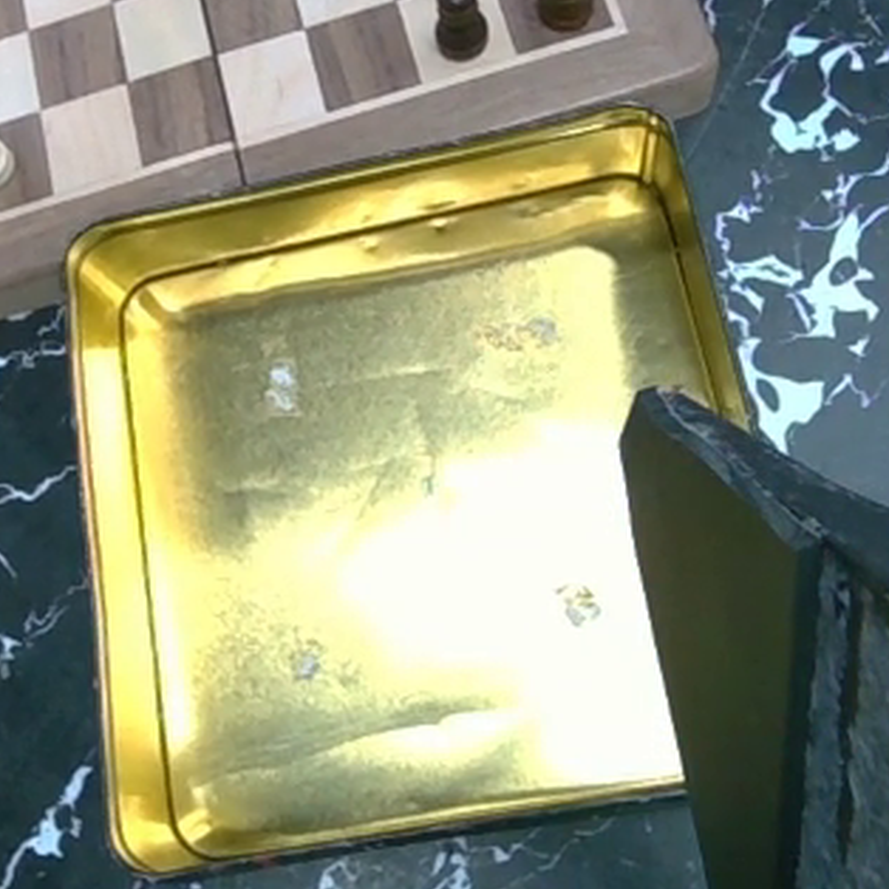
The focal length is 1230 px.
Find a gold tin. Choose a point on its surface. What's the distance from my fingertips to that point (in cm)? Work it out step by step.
Where the fingertips would meet: at (274, 419), depth ≈ 14.9 cm
Gold tin: at (375, 338), depth ≈ 36.6 cm
Ahead = object depth - fingertip depth = 36.6 - 14.9 = 21.7 cm
Right of the fingertips ≈ 1.9 cm
Down from the fingertips ≈ 0.2 cm
Straight-line distance = sqrt(ahead^2 + right^2 + down^2) = sqrt(21.7^2 + 1.9^2 + 0.2^2) = 21.8 cm
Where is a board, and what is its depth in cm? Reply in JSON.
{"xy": [157, 7], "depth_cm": 39.5}
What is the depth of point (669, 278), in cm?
35.5
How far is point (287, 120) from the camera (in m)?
0.372
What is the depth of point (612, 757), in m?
0.318
